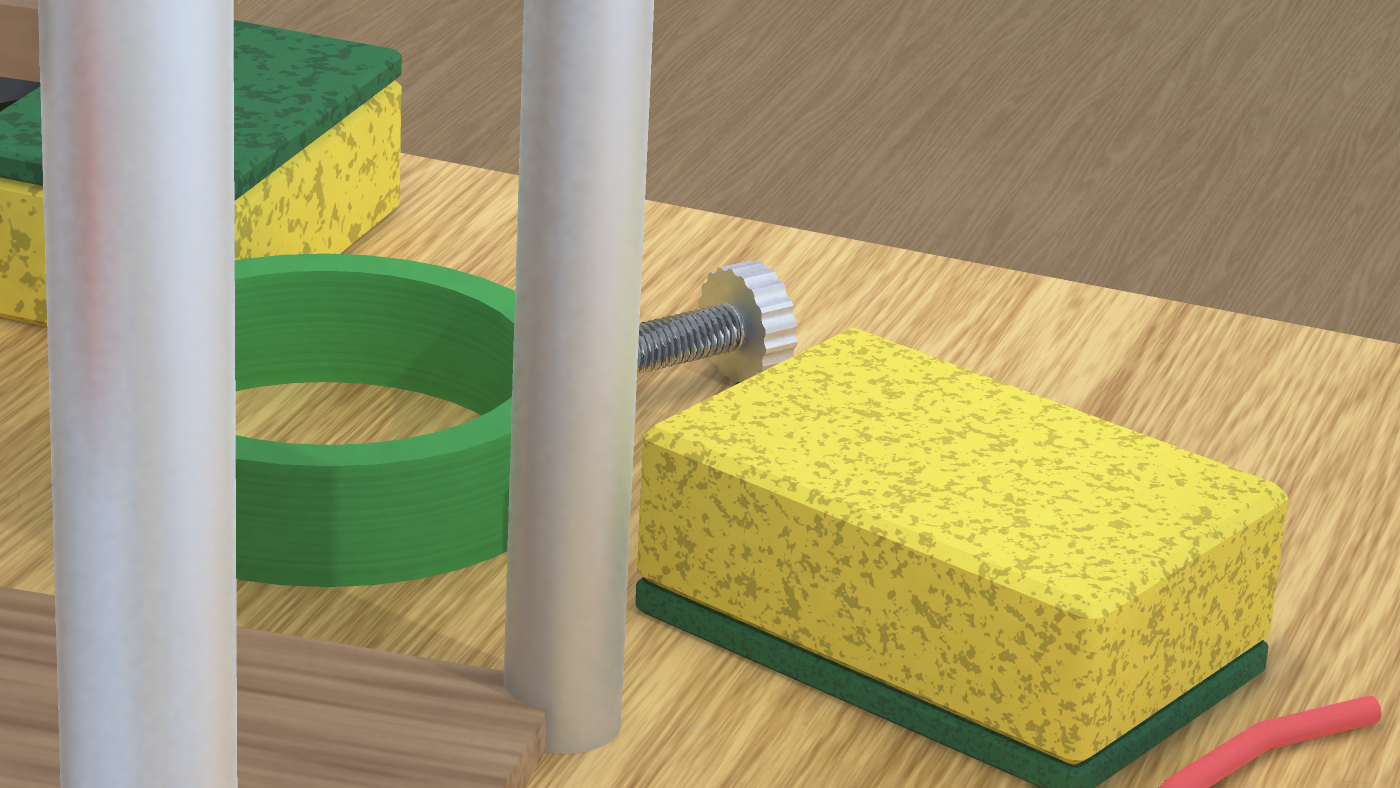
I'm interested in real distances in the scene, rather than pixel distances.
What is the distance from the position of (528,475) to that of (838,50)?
294.1cm

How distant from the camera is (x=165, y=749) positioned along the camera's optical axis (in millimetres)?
414

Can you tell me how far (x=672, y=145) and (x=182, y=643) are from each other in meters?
2.88

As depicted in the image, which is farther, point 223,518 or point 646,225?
point 646,225

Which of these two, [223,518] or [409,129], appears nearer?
[223,518]

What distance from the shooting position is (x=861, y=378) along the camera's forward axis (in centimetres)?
67.1

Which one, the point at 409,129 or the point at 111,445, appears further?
the point at 409,129

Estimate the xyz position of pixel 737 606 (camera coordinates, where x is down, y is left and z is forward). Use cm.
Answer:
(3.7, -0.6, 64.7)

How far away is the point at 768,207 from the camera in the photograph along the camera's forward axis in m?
3.17

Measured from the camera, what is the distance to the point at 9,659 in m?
0.62

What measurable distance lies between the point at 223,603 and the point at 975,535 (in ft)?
0.75

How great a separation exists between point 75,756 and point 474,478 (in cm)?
25.5

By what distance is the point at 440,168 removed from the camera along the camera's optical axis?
0.84 metres

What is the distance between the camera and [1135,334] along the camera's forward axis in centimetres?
78.2

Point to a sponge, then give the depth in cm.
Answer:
(960, 556), 61.3 cm

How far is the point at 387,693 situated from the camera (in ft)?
2.03

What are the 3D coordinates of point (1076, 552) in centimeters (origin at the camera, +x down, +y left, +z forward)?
(2.6, -6.2, 61.5)

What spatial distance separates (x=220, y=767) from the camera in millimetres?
420
